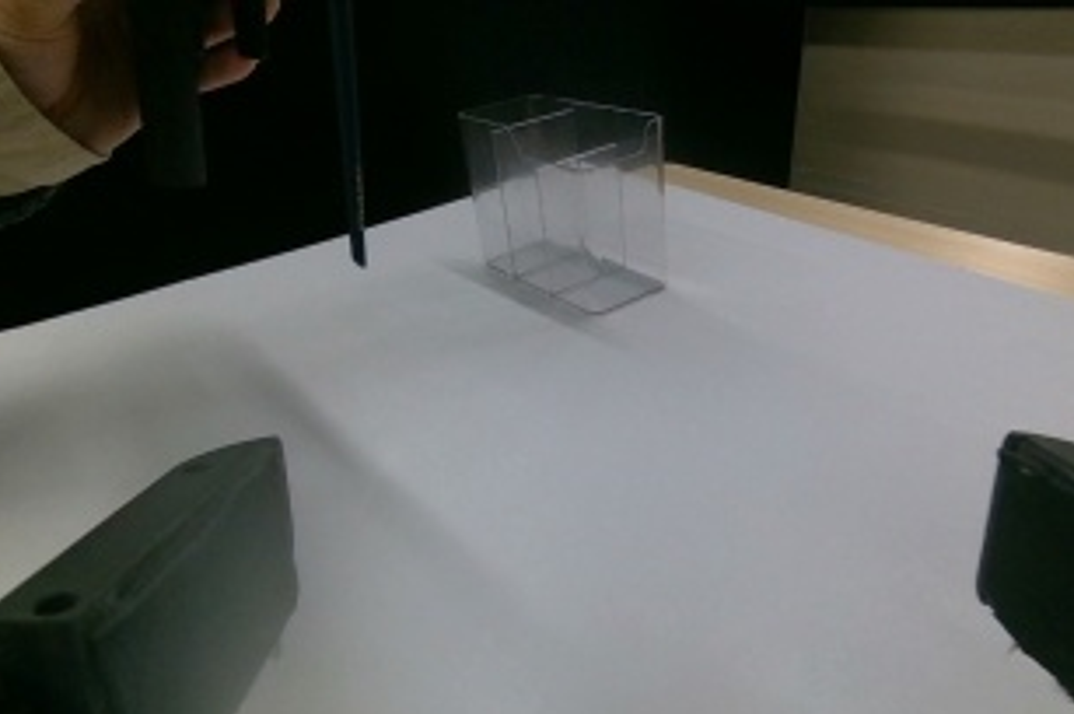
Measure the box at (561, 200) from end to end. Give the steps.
Real size ≈ 12.6 cm
Edge pixels: (561, 99), (561, 302)
Apparent size = 302 - 99 = 203 px
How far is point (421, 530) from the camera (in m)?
0.30
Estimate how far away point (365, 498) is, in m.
0.33
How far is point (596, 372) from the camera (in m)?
0.39
